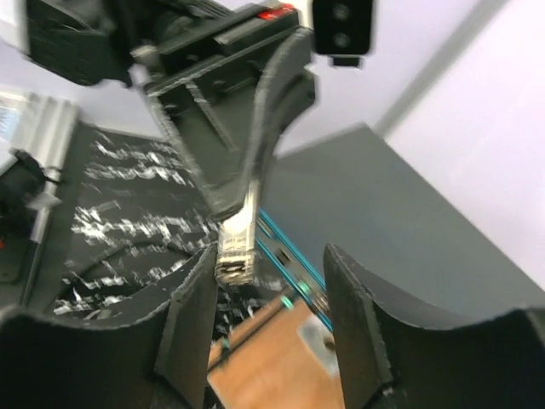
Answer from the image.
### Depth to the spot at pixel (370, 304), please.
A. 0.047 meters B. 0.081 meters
B.

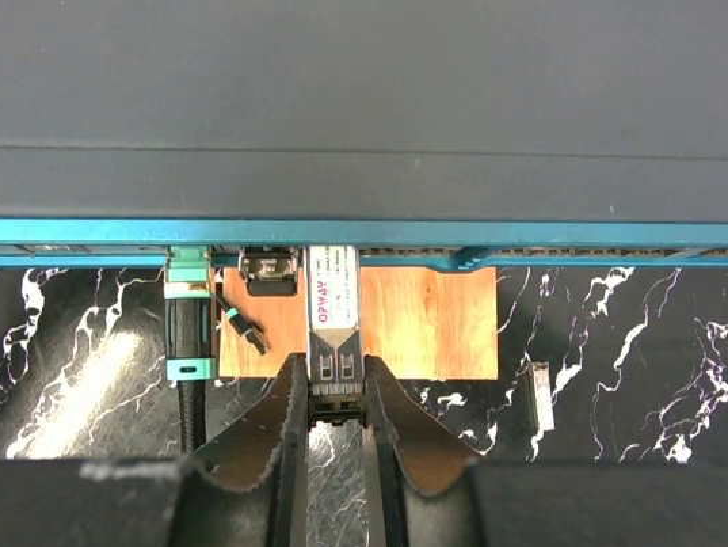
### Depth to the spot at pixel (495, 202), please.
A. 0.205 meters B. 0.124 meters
B.

